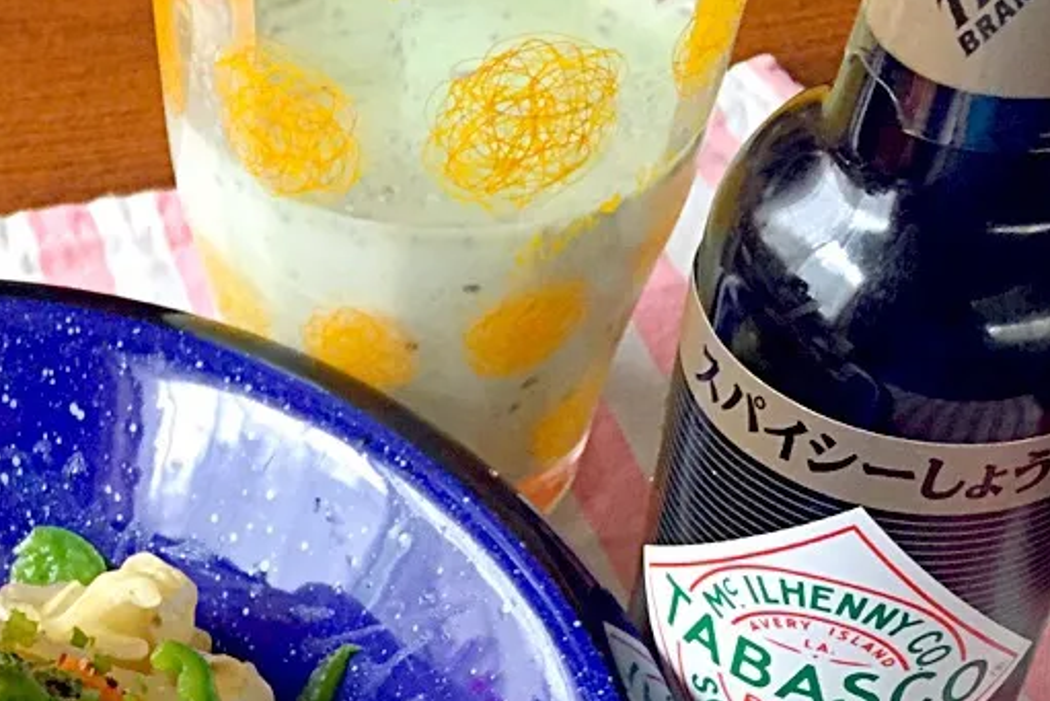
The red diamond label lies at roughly 36.6 centimetres from the camera.
